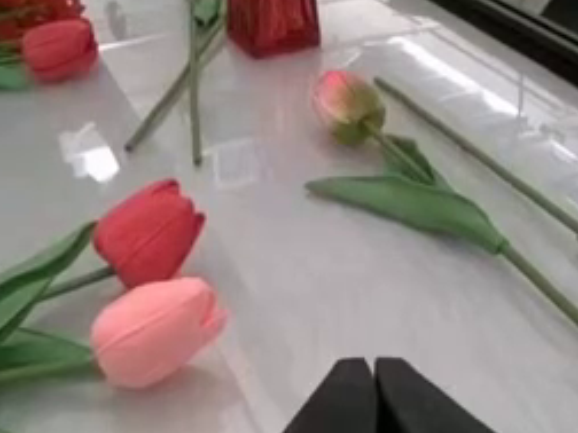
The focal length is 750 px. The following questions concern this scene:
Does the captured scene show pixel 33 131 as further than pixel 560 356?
Yes

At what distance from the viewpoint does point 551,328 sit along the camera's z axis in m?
0.275

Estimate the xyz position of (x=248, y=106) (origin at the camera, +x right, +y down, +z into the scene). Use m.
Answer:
(-0.023, -0.064, 0.445)

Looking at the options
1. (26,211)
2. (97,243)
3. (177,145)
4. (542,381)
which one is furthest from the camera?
(177,145)

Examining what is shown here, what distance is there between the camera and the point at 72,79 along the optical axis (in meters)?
0.495

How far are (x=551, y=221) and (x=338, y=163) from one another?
0.111 meters

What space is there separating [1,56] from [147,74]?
0.109 meters

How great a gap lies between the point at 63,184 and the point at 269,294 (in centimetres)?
14.4

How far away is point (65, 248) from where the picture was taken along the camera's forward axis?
0.310 metres

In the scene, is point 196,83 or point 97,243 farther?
point 196,83

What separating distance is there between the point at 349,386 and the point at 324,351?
0.600 feet

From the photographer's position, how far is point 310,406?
8.6 centimetres

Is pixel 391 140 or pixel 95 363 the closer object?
pixel 95 363

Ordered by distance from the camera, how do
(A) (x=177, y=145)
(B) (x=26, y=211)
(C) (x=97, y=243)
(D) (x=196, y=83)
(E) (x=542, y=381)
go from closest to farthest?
1. (E) (x=542, y=381)
2. (C) (x=97, y=243)
3. (B) (x=26, y=211)
4. (A) (x=177, y=145)
5. (D) (x=196, y=83)

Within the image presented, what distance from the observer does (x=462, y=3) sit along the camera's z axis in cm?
55.8

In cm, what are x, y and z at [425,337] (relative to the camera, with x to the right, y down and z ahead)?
(5.1, 4.6, 27.6)

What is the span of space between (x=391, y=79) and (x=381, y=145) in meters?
0.097

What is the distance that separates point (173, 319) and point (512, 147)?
0.218 meters

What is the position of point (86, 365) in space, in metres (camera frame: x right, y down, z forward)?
(-0.074, 0.055, 0.269)

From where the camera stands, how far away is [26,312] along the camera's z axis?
284 mm

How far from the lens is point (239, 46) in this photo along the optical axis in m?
0.524

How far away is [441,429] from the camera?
7.9cm

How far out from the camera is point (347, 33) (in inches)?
20.96
